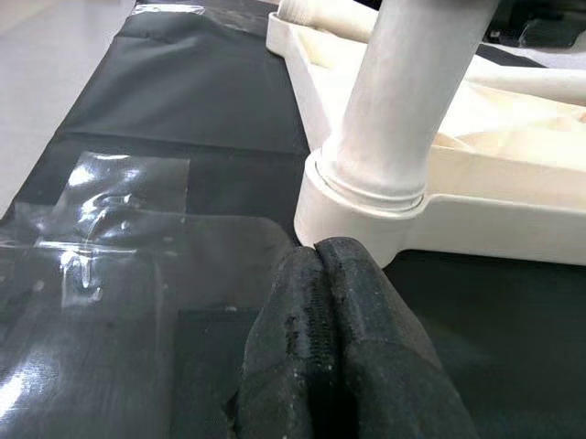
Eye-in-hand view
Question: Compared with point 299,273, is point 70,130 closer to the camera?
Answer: nope

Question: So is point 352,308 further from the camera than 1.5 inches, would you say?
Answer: yep

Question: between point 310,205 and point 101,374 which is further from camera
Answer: point 310,205

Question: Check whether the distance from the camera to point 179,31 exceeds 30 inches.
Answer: nope

